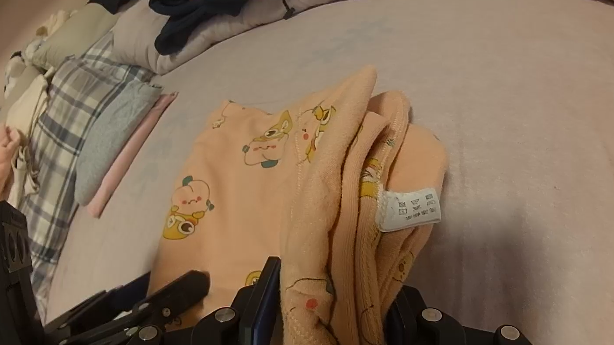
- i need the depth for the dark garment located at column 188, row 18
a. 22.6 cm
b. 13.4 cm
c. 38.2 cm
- c
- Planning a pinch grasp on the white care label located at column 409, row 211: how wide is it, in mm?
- 14 mm.
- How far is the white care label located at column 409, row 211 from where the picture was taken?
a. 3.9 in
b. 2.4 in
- a
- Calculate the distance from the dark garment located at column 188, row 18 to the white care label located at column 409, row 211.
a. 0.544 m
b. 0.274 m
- a
